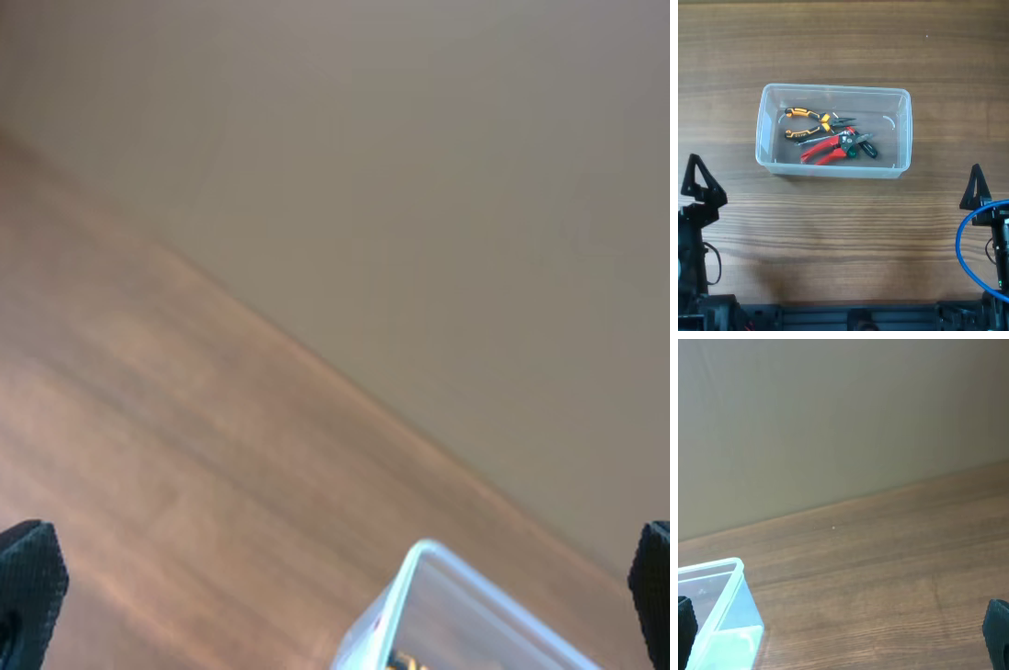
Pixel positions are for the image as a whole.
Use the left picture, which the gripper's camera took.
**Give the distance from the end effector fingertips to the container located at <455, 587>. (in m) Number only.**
0.311

